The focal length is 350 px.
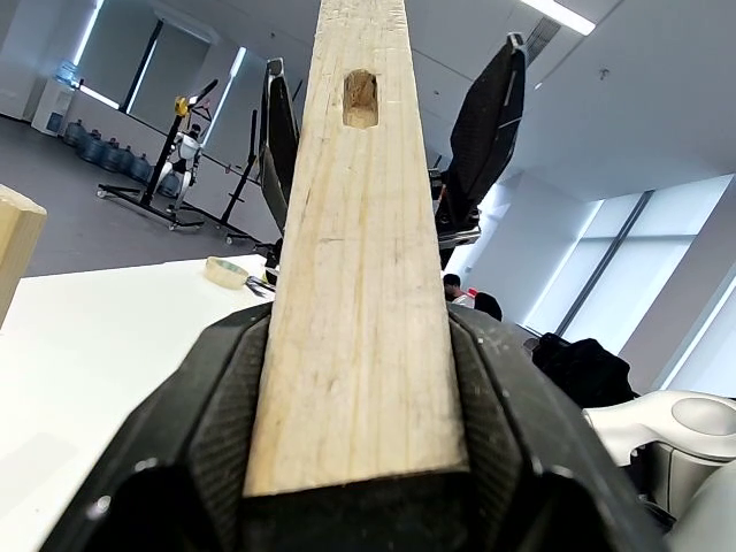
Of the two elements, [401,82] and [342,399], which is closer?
[342,399]

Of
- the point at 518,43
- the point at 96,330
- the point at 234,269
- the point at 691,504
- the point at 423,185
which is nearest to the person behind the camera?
the point at 423,185

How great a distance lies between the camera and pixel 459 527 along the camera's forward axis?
0.204ft

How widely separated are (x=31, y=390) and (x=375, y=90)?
0.471 metres

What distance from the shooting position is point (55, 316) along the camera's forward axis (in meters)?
0.499

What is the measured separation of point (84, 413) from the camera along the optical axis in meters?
0.376

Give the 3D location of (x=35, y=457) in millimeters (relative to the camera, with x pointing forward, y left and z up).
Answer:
(306, 298, -146)

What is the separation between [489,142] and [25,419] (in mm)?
467

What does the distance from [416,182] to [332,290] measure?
4.3 cm

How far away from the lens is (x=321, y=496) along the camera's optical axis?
2.47 inches

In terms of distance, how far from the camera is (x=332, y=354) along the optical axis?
7.4cm

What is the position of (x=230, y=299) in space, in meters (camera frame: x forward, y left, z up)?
(0.897, 0.356, -0.013)

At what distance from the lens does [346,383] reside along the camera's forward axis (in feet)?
0.232

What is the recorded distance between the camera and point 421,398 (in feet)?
0.228

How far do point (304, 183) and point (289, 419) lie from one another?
0.065 meters

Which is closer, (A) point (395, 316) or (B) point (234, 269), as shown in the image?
(A) point (395, 316)

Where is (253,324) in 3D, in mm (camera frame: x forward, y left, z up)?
(77, 25, -7)

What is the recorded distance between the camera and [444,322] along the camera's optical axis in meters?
0.078

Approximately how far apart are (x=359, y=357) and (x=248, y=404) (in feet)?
0.077

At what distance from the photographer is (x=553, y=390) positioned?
0.060 m

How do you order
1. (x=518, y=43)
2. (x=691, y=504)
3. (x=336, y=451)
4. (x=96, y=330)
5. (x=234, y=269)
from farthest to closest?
(x=234, y=269) → (x=96, y=330) → (x=691, y=504) → (x=518, y=43) → (x=336, y=451)

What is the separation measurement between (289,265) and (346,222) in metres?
0.020

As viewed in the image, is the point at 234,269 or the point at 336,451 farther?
the point at 234,269
